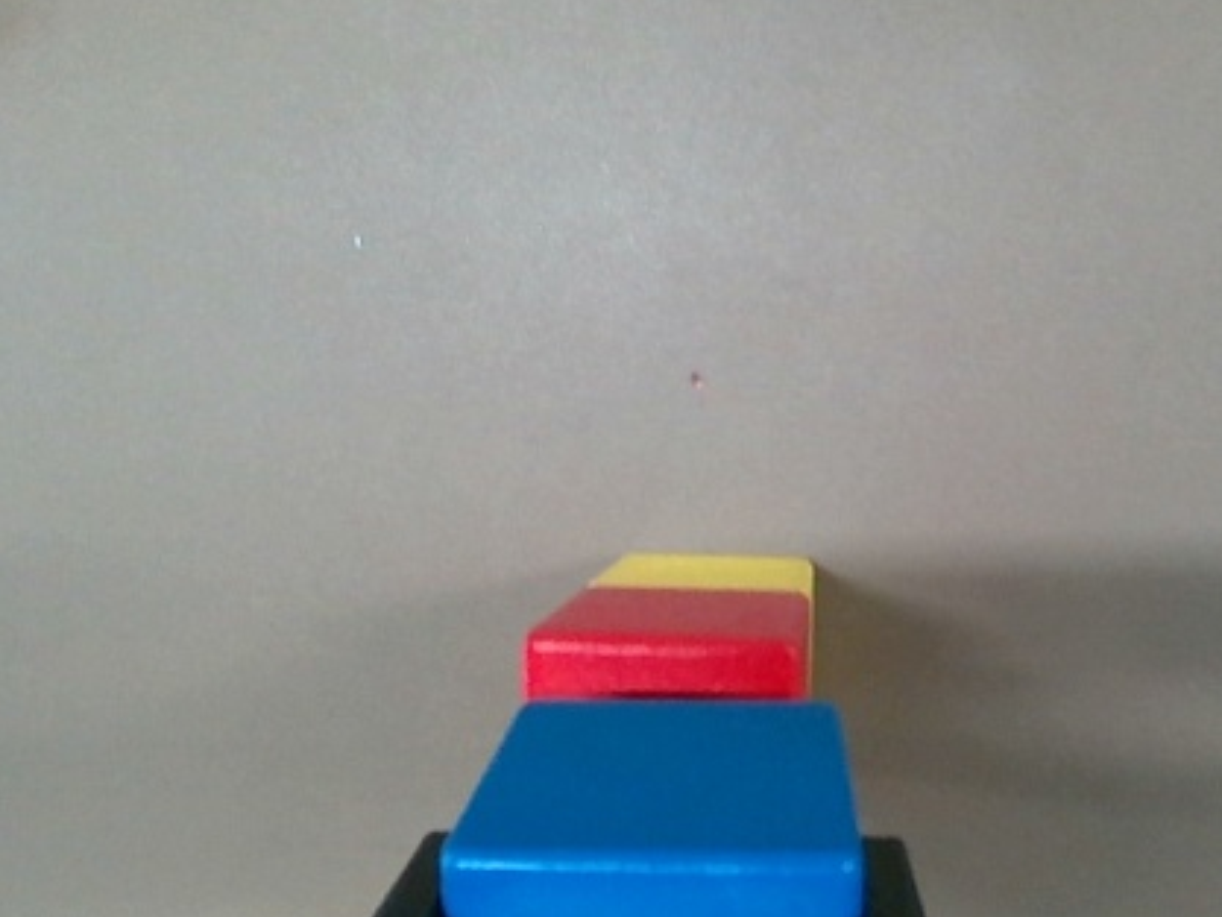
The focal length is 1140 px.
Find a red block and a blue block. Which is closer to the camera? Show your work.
Red block: at (675, 651), depth ≈ 19.3 cm
Blue block: at (649, 909), depth ≈ 13.3 cm
Depths: 13.3 < 19.3
Closer: blue block
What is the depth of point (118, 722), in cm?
31.7
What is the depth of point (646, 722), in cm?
17.2
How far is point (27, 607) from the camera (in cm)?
31.6
